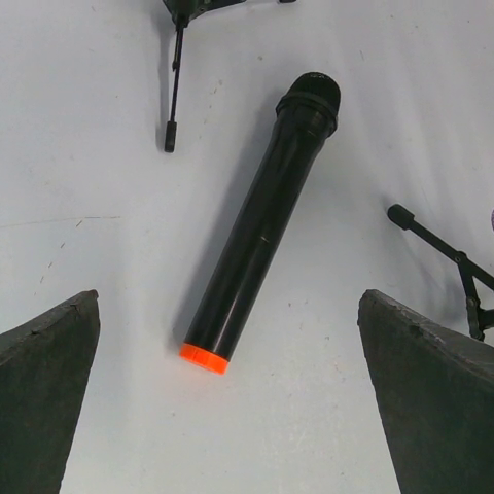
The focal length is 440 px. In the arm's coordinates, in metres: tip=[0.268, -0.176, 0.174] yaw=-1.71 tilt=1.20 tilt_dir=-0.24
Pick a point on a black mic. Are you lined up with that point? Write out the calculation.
Black mic: at (259, 221)
Going straight down, the gripper lands at: (171, 349)
Gap right in the image ≈ 0.054 m
Gap up in the image ≈ 0.084 m
Image right, in the arm's axes = (cos(yaw), sin(yaw)) = (cos(-1.71), sin(-1.71)) = (-0.139, -0.990)
Image up, in the arm's axes = (-sin(yaw), cos(yaw)) = (0.990, -0.139)
Move = gap right × image right + gap up × image up = 0.054 × (-0.139, -0.990) + 0.084 × (0.990, -0.139) = (0.076, -0.065) m
Target = tip + move = (0.268, -0.176) + (0.076, -0.065) = (0.344, -0.241) m
Length of the move = √(0.076² + (-0.065)²) = 0.100 m
Lined up (within 0.02 m)? 0.100 ≥ 0.02, so no
